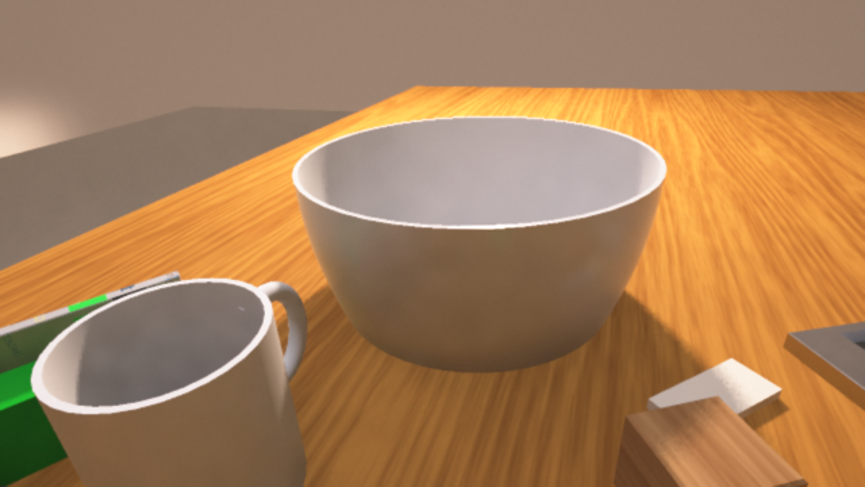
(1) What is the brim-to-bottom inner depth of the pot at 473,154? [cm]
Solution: 9.8
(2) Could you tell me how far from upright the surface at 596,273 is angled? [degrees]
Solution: 8
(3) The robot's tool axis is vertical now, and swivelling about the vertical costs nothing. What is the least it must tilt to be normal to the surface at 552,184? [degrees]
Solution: 78
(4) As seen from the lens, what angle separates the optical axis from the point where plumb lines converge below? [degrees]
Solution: 64
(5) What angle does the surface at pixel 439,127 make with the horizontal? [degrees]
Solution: 88
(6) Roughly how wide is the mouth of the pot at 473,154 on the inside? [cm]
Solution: 23.8
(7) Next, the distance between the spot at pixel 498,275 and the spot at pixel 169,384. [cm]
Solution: 17.2
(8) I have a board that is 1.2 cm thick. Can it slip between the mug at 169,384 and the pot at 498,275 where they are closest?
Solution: Yes
